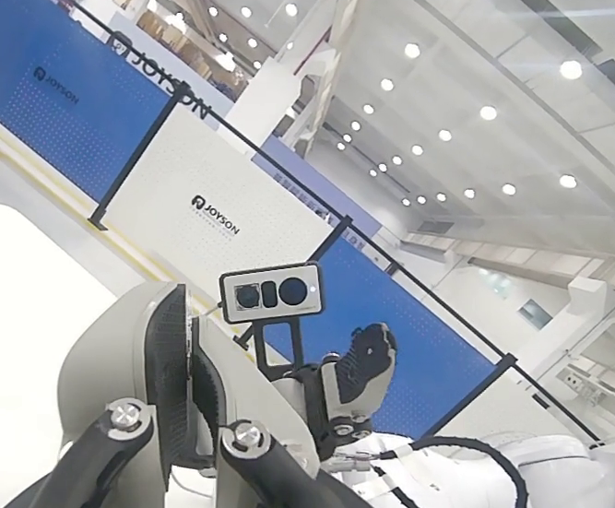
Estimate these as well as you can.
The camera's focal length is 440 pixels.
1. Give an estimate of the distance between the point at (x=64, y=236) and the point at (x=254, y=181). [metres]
1.336 metres
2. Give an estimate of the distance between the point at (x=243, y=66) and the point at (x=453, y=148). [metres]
2.999 metres
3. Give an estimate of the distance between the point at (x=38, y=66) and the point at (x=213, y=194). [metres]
1.504 metres
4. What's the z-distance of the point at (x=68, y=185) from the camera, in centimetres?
303.9 centimetres
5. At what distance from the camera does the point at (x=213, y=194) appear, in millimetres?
3137 millimetres
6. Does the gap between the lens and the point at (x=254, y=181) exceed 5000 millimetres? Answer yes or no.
no
